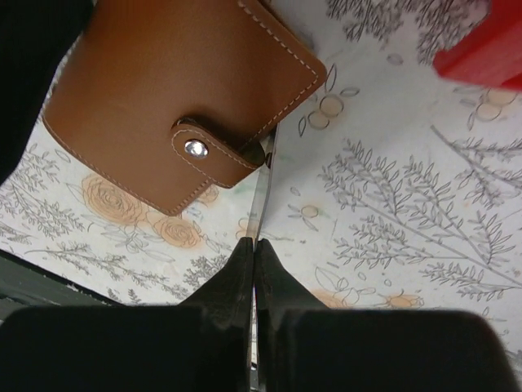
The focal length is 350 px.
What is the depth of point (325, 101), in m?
0.141
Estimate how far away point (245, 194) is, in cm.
18.2
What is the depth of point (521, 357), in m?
0.229
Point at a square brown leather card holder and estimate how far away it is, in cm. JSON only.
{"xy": [188, 73], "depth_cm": 12.5}
